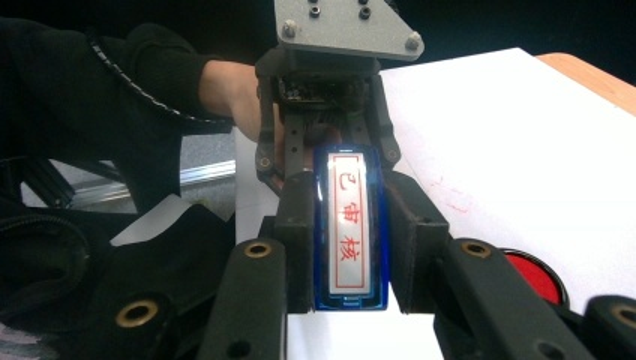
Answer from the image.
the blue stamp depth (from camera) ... 8.8 centimeters
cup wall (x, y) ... not found
